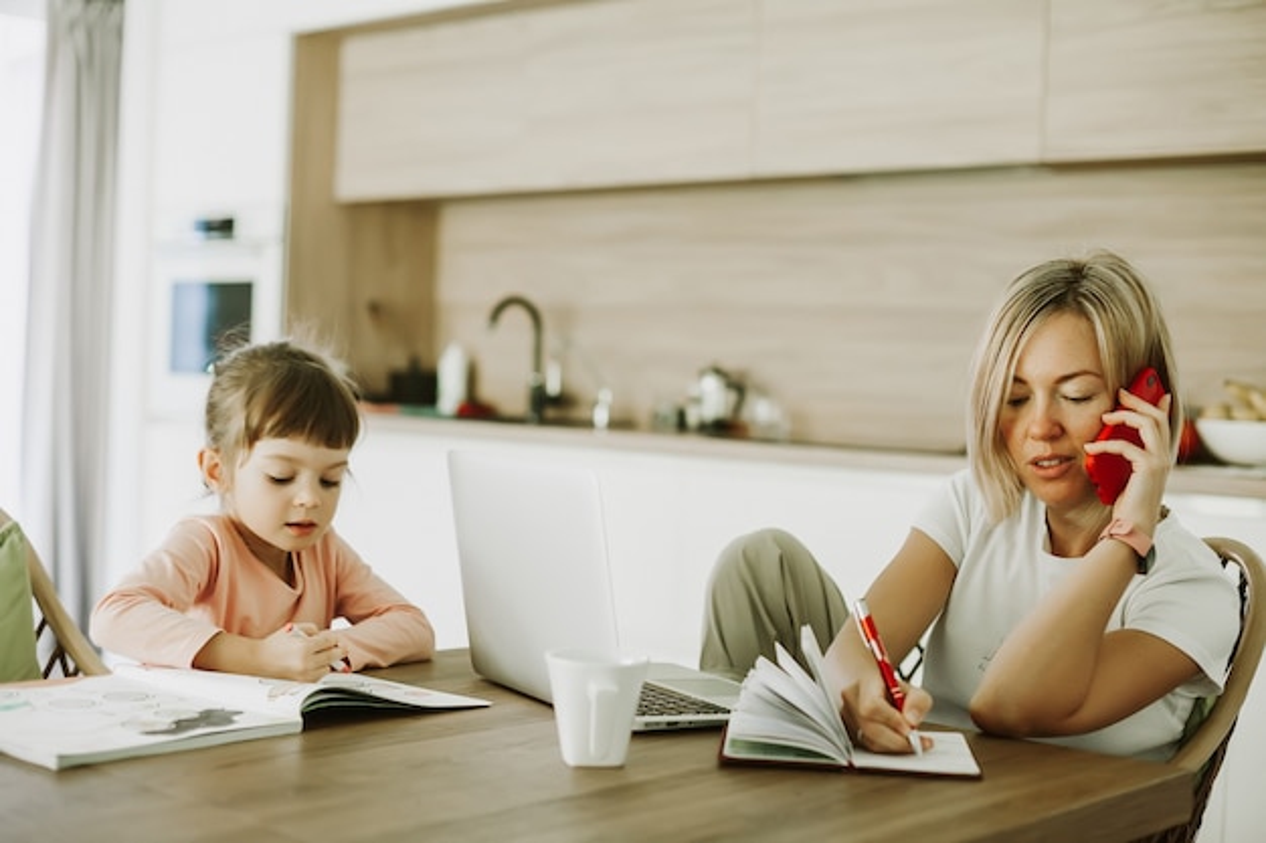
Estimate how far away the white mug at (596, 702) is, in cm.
131.1
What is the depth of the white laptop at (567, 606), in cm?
160.8
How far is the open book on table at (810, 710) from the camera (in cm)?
140.8
